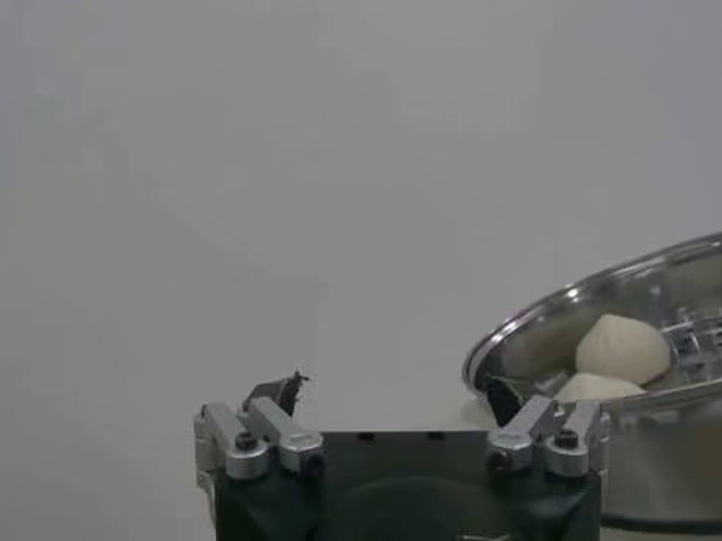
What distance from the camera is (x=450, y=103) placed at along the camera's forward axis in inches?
23.32

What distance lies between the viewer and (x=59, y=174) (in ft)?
1.90

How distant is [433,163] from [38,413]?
575 mm

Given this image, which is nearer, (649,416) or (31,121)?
(649,416)

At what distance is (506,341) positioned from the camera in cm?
42.5

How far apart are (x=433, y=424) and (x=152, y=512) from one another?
1.220 ft

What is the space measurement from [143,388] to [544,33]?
665 mm

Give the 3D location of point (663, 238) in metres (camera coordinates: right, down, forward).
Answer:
(0.396, -0.041, 0.622)

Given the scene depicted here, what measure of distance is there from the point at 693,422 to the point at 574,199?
434 mm

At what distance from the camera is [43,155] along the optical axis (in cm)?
57.6

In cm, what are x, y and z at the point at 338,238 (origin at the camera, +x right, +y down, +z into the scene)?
(-2.7, -3.9, 59.6)

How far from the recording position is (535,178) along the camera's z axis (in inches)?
23.80

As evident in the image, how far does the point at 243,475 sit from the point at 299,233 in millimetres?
456

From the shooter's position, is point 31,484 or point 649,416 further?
point 31,484

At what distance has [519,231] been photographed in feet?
1.99

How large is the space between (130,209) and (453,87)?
0.42m

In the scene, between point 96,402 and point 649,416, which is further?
point 96,402

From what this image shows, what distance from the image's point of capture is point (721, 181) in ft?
2.07

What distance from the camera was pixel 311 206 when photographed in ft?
1.94

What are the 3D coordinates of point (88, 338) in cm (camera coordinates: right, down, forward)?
(-33.3, 8.3, 59.2)

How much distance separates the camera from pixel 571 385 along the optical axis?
1.052 feet
